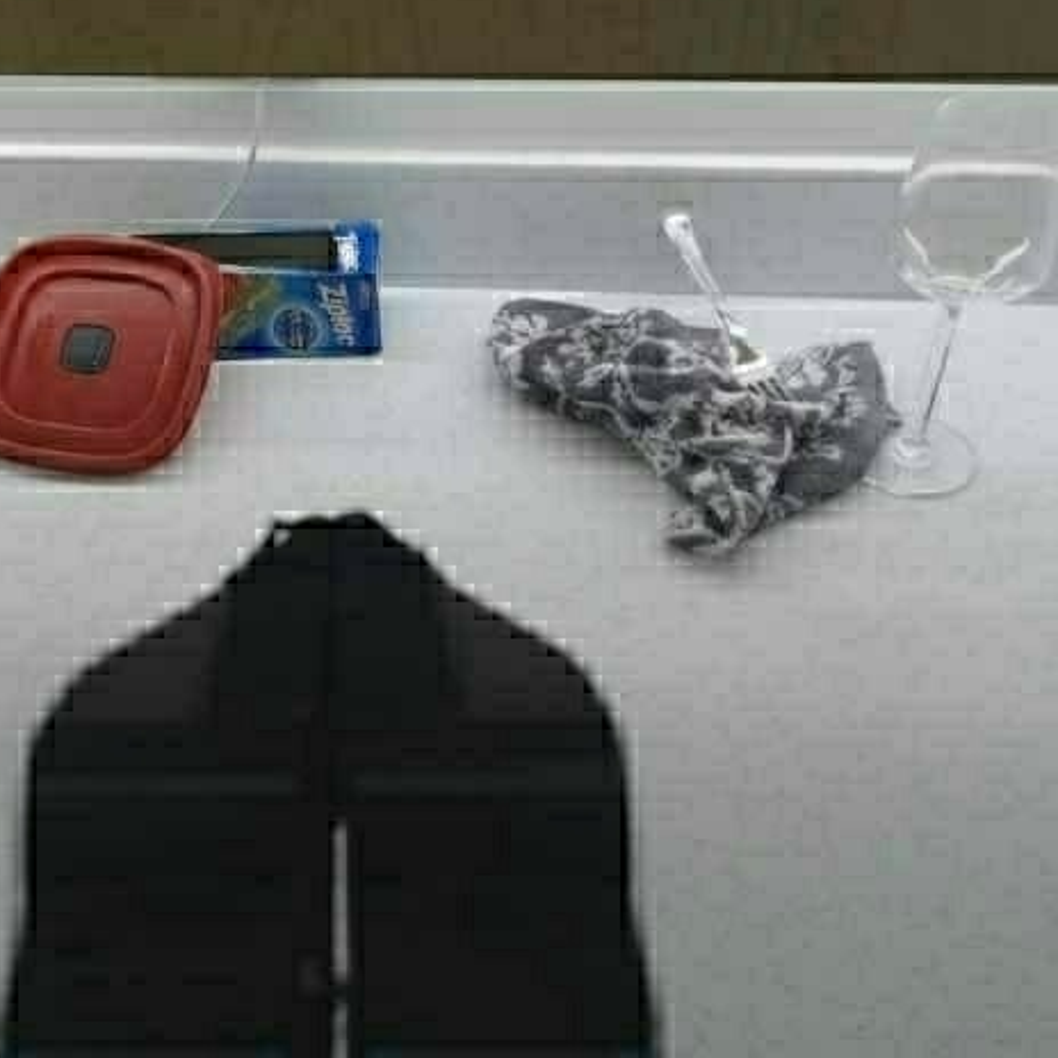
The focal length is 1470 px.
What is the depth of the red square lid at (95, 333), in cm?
84.4
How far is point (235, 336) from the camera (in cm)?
84.2
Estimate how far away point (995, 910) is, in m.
0.560
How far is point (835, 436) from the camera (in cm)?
73.7
